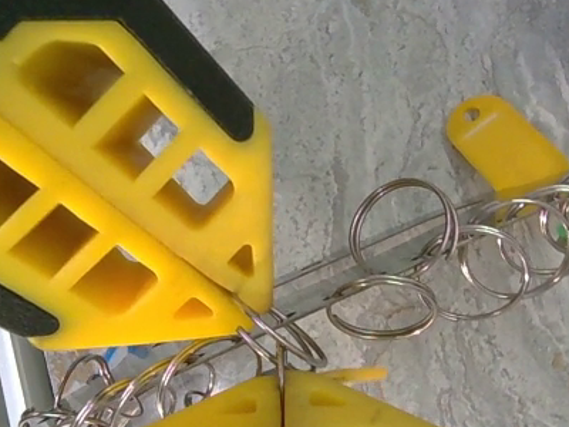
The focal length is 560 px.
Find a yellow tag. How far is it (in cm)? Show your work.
Location: (509, 153)
Opposite edges: (459, 104), (540, 185)
Size in the image = sqrt((540 - 459)^2 + (185 - 104)^2) = 115 px
Real size: about 3.8 cm
Distance = focal length * real size / size in the image = 560 * 3.8 / 115 = 18.5 cm
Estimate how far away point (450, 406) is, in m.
0.173
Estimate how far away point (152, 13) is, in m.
0.074
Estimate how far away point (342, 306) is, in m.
0.189
